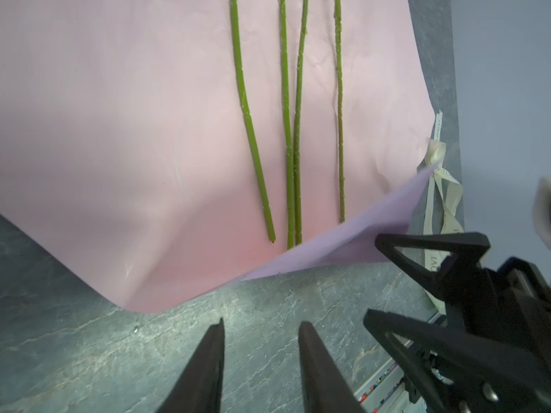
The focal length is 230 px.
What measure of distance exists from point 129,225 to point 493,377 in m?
0.209

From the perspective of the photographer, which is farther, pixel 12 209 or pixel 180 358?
pixel 180 358

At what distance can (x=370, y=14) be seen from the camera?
325mm

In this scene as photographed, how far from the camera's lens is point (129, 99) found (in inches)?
5.49

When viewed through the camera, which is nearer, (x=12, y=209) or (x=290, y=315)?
(x=12, y=209)

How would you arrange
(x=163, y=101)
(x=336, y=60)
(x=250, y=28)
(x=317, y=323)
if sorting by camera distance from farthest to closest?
(x=336, y=60)
(x=317, y=323)
(x=250, y=28)
(x=163, y=101)

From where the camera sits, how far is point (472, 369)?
131 millimetres

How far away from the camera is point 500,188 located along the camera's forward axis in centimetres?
56.1

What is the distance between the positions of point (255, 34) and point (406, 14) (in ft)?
1.110

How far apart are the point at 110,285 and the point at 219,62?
6.53 inches

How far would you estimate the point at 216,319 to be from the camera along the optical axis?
0.175 m

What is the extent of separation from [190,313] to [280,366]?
0.103 metres

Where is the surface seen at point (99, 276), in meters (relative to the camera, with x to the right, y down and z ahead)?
(-0.103, 0.038, 0.129)

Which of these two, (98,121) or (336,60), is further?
(336,60)

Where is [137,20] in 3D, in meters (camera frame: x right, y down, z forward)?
(-0.089, -0.112, 0.143)

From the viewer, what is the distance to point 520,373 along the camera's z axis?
0.124m

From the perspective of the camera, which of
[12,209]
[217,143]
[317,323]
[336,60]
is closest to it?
[12,209]

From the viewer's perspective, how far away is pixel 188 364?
7.1 centimetres

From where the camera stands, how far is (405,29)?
393 millimetres

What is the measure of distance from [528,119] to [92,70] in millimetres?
740

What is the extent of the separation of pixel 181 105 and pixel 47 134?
77mm

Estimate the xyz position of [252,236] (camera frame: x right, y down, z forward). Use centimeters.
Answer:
(-2.0, 2.3, 19.7)

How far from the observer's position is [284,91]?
0.221m
